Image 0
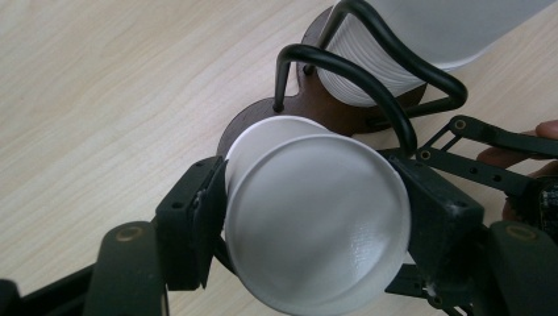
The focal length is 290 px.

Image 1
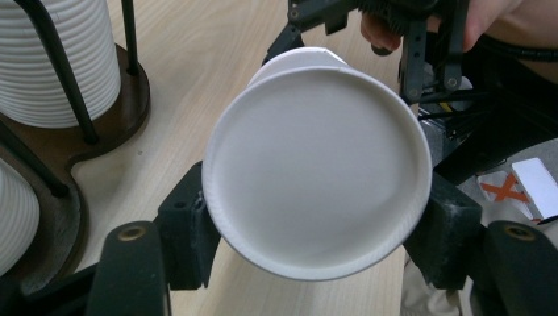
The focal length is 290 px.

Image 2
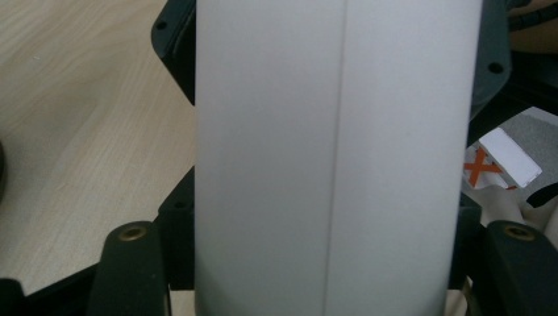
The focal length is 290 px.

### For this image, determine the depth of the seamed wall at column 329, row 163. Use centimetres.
Around 5.5 centimetres.

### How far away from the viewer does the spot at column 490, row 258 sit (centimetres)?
Around 6.3 centimetres.

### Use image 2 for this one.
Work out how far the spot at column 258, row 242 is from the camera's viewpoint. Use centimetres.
Around 6.1 centimetres.

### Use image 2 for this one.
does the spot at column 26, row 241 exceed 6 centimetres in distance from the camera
Yes.

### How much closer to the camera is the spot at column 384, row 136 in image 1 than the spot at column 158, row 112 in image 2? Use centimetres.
12.9 centimetres.

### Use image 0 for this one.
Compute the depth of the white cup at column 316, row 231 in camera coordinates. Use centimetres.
Around 8.7 centimetres.

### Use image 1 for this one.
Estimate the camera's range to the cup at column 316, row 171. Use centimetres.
Around 7.3 centimetres.

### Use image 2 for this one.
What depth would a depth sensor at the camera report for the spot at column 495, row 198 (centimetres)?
Around 32.9 centimetres.

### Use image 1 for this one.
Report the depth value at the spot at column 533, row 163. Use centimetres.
Around 119.5 centimetres.

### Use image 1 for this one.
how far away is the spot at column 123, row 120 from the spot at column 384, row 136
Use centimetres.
Around 19.2 centimetres.

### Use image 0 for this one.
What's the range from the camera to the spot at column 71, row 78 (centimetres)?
Around 22.6 centimetres.

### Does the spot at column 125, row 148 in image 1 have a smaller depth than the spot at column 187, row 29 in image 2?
No.

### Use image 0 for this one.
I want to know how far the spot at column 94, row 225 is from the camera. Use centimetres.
Around 22.8 centimetres.

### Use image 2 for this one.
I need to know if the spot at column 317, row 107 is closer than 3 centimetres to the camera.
No.

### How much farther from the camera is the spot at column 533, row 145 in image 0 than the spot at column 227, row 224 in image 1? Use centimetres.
5.9 centimetres.

